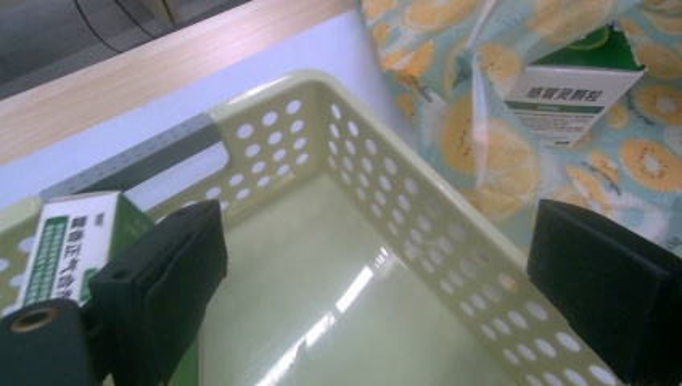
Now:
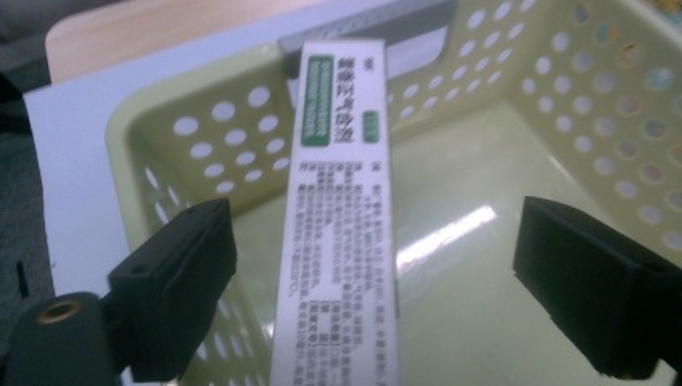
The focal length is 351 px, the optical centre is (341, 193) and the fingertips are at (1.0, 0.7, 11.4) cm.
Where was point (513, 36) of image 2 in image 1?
[298, 129]
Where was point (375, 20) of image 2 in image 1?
[123, 165]
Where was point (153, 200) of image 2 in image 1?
out of view
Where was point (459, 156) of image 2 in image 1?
[282, 233]
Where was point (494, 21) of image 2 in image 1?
[267, 127]
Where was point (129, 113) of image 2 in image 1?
out of view
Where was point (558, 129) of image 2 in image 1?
[360, 197]
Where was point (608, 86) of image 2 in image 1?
[370, 166]
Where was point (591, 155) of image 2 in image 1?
[383, 219]
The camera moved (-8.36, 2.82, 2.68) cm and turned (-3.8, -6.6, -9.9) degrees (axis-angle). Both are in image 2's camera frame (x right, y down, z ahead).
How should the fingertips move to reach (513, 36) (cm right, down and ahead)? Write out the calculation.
Match in image 1: (298, 129)
Lens distortion: small
Corrected for the turn = (298, 129) rotated by (3.8, 6.6, 9.9) degrees = (352, 102)
Shift in x = 352 - 513 = -161 px
Pixels from centre = 352 - 341 = 11 px
Depth = (focal length * move right - pixels from centre * move ahead) / shift = (351 * (-8.36) - 11 * 2.68) / (-161) = (-2934.36 - 29.48) / (-161) = -2963.84 / (-161) = 18.4 cm
Right of the camera: about 9.2 cm
Down from the camera: about -8.3 cm
From the fingertips = (right, down, depth) - fingertips = (9.2, -8.3, 18.4) - (1.0, 0.7, 11.4) = (8.2, -9.0, 7.0) cm
Between the fingers? no
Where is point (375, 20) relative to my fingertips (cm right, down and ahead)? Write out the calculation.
Match in image 1: (123, 165)
Lens distortion: small
Corrected for the turn = (123, 165) rotated by (3.8, 6.6, 9.9) degrees = (183, 112)
Shift in x = 183 - 375 = -192 px
Pixels from centre = 183 - 341 = -158 px
Depth = (focal length * move right - pixels from centre * move ahead) / shift = (351 * (-8.36) - (-158) * 2.68) / (-192) = (-2934.36 - (-423.44)) / (-192) = -2510.92 / (-192) = 13.1 cm
Right of the camera = (x - centre x) * depth / focal length = (375 - 341) * 13.1 / 351 = 1.3 cm
Down from the camera = (y - centre y) * depth / focal length = (20 - 193) * 13.1 / 351 = -6.5 cm
From the fingertips = (right, down, depth) - fingertips = (1.3, -6.5, 13.1) - (1.0, 0.7, 11.4) = (0.3, -7.2, 1.7) cm
Between the fingers? no
